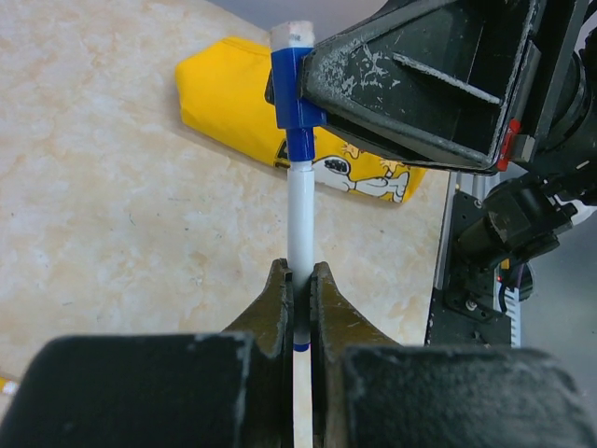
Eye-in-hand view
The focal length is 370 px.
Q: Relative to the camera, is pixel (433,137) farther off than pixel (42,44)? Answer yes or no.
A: no
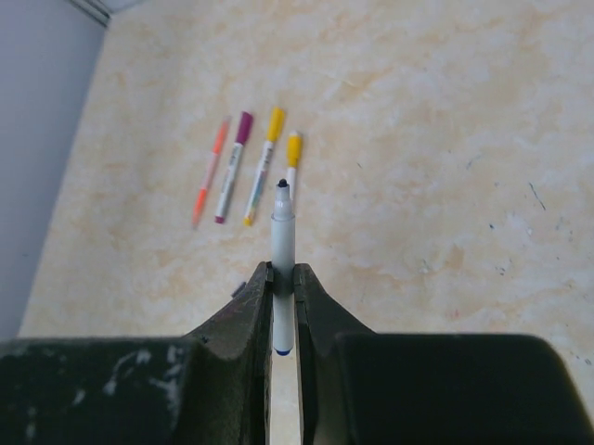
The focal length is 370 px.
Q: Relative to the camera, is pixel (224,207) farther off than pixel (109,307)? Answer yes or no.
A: no
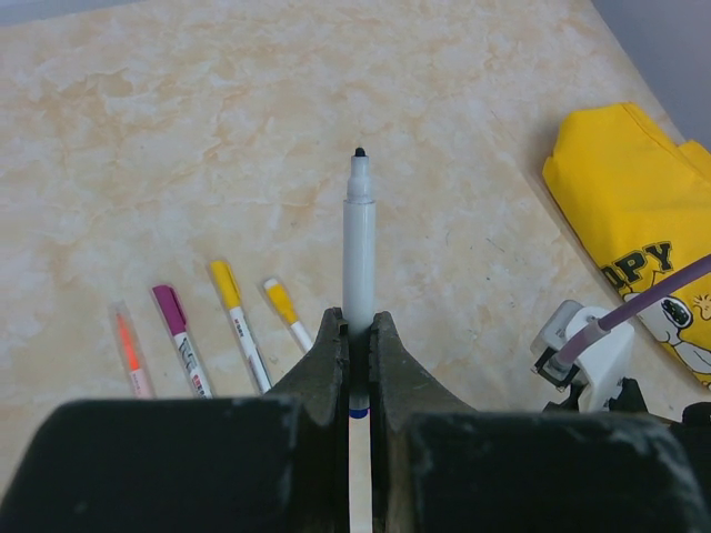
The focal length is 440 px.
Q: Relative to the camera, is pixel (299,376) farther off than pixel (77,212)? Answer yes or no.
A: no
